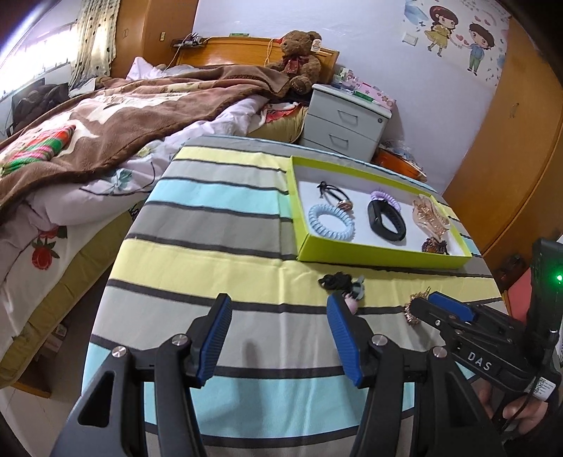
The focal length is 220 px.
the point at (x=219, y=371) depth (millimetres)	122
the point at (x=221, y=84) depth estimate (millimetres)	790
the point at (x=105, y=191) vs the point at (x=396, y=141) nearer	point at (x=105, y=191)
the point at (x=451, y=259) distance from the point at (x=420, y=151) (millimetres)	1336
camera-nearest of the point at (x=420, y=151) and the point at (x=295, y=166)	point at (x=295, y=166)
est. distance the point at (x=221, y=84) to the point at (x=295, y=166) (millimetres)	863
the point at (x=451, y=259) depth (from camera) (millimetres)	217
